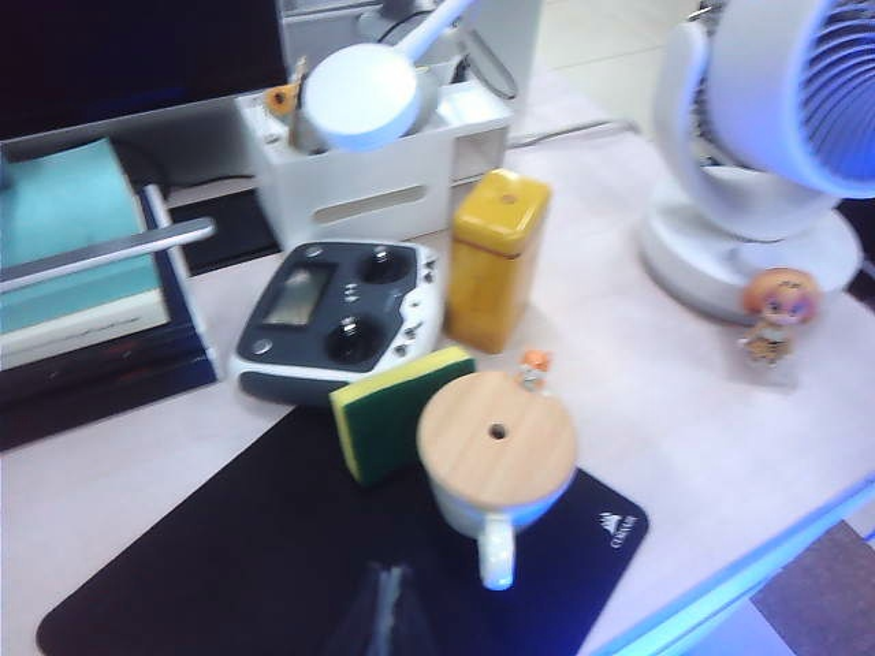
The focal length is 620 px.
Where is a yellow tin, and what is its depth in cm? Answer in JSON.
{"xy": [499, 219], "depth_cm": 47.2}
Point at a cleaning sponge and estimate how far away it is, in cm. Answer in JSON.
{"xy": [378, 409], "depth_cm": 43.1}
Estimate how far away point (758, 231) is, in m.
0.589
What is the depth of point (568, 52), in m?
2.958
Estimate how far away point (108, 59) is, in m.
0.431
